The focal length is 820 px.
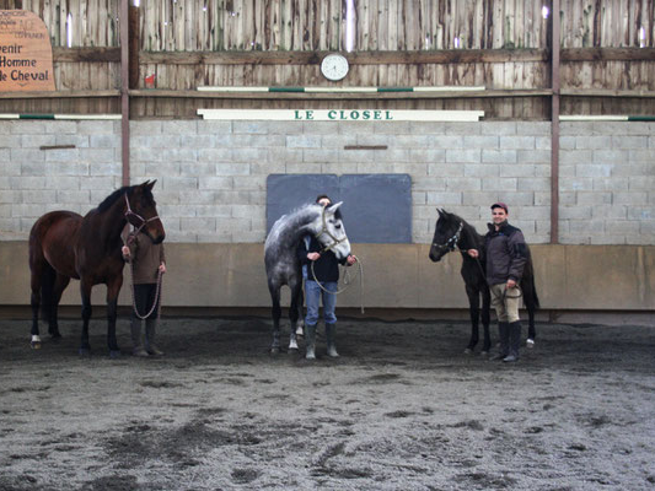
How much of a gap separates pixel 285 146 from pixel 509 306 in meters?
5.04

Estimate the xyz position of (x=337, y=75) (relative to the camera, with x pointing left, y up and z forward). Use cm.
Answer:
(-15, 256, 1231)

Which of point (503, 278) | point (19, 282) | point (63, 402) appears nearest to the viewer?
point (63, 402)

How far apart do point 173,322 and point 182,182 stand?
83.4 inches

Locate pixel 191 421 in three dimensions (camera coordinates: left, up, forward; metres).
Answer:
(0.95, -1.23, 5.70)

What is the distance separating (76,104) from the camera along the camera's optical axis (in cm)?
1236

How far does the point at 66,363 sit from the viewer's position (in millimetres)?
8268

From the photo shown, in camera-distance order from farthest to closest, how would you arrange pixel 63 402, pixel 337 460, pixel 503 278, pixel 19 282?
pixel 19 282 > pixel 503 278 > pixel 63 402 > pixel 337 460

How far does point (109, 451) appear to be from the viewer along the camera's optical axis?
4.89m

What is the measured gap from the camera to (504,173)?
480 inches

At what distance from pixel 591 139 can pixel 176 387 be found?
25.6 ft

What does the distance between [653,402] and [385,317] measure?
6.00 metres

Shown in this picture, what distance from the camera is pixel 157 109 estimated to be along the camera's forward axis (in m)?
12.4

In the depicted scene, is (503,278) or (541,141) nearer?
(503,278)

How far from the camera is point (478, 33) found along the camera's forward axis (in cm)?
1235

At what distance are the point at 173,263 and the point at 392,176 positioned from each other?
3.49m

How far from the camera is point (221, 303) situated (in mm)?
12108

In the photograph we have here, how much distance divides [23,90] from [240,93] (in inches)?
129

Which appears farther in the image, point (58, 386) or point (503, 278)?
point (503, 278)

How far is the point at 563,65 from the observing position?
1226 cm

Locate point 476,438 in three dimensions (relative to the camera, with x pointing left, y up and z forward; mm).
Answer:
(-953, -1240, 5261)

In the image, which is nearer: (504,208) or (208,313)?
(504,208)

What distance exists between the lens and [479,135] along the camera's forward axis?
12230 millimetres
